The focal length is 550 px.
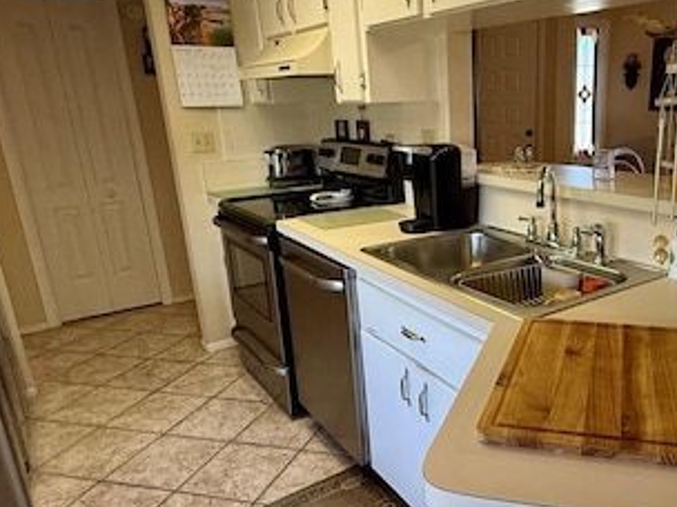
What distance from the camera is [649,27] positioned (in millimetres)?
1281

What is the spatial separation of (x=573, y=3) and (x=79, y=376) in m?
3.14

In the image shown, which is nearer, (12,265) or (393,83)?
(393,83)

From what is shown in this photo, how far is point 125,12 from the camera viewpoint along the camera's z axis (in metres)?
4.13

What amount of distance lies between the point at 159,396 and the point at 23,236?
1.70 metres

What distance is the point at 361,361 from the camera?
6.54ft

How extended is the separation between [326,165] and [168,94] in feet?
3.02

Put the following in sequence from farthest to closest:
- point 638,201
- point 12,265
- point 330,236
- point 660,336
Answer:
point 12,265, point 330,236, point 638,201, point 660,336

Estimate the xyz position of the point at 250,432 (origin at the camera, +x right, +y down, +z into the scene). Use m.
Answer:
(-0.33, 0.80, 2.62)

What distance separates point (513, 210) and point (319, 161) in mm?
1576

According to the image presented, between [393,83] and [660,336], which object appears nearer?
[660,336]

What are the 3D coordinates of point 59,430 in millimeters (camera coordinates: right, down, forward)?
(-1177, 815, 2920)

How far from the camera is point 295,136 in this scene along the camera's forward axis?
12.1ft

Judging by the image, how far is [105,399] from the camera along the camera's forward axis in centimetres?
317

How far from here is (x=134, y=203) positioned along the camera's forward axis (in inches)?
173

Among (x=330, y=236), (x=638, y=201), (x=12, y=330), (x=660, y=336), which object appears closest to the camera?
(x=660, y=336)

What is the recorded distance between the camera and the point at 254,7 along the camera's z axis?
3206 millimetres

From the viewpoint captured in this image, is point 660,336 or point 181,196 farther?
point 181,196

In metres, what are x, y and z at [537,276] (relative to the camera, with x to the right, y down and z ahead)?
(0.67, 0.08, 1.70)

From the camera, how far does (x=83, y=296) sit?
4378 mm

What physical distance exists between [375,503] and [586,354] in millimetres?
1299

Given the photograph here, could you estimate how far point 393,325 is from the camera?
1.74 metres

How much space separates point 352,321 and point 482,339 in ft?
2.40
